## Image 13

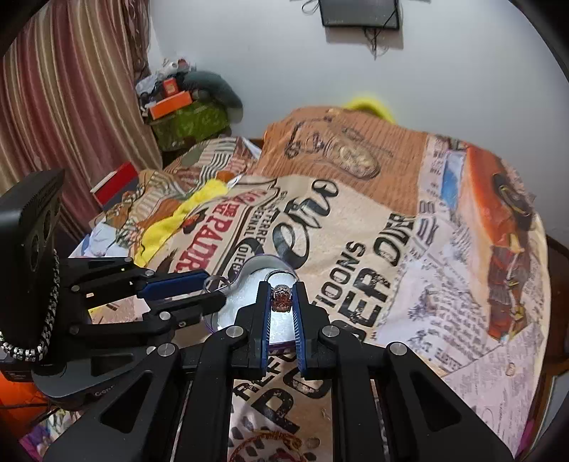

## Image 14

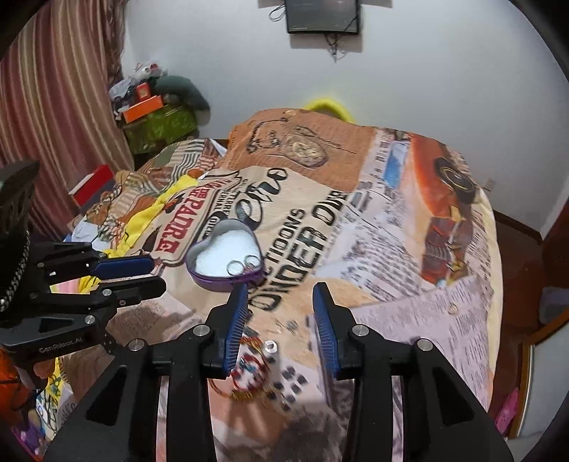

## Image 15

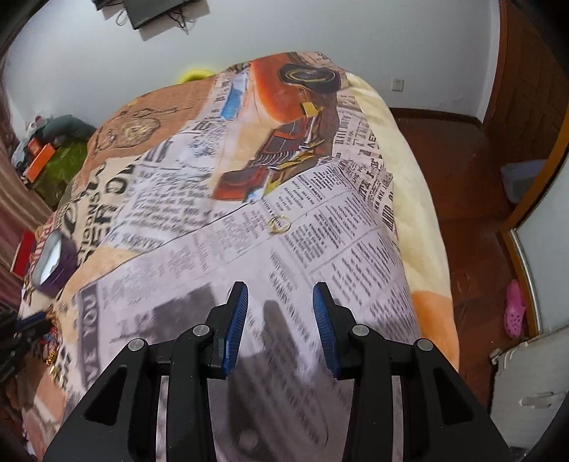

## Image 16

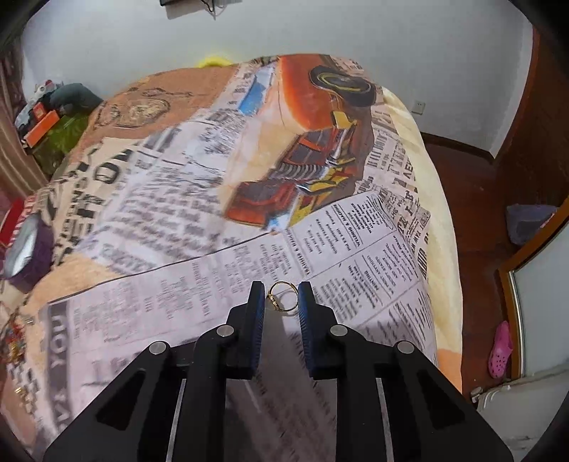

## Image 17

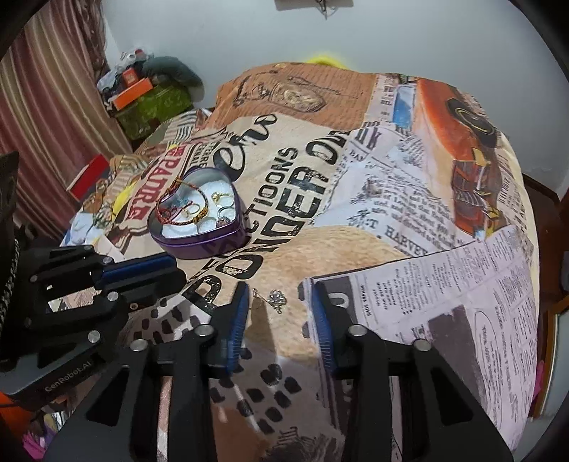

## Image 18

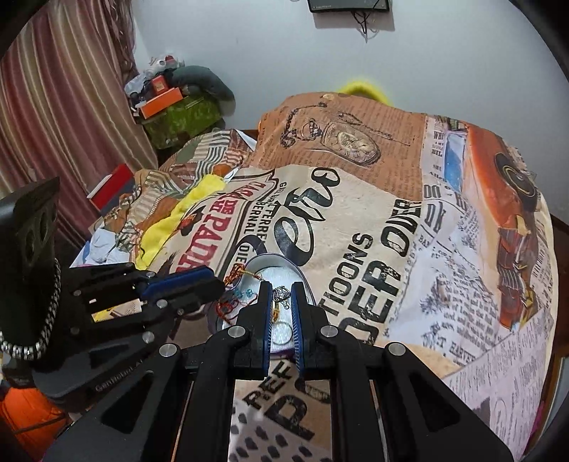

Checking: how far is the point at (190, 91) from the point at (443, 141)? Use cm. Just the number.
143.6
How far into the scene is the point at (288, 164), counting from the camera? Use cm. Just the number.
38.2
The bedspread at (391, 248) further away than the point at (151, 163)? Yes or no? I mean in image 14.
No.
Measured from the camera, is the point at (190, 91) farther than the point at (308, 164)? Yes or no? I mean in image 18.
Yes.
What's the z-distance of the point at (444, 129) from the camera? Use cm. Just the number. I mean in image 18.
40.8
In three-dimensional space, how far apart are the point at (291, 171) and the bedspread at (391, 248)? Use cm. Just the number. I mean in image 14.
24.9
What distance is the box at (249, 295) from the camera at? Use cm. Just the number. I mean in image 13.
21.3
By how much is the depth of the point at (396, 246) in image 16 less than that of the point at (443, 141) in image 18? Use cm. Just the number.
24.1
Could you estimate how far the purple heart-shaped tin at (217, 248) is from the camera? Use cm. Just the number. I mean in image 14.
29.1
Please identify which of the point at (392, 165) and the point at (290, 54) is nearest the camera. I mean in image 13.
point at (392, 165)
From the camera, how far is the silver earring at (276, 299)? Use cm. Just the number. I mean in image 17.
13.9
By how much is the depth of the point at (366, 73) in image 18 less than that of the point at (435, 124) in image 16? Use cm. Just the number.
21.1
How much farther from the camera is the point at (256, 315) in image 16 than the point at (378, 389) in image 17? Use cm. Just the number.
4.1
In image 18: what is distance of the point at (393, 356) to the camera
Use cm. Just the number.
6.0
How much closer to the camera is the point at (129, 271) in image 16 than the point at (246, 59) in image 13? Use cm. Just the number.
97.4
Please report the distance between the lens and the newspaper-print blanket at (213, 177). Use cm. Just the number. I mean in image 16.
21.7
